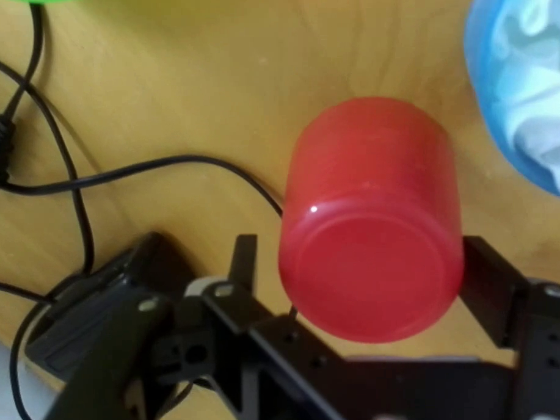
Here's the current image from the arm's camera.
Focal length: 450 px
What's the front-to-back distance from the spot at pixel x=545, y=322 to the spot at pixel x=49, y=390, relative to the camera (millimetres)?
roughly 221 mm
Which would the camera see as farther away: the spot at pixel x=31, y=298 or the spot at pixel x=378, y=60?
the spot at pixel x=31, y=298
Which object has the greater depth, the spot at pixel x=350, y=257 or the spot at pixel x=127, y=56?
the spot at pixel x=127, y=56
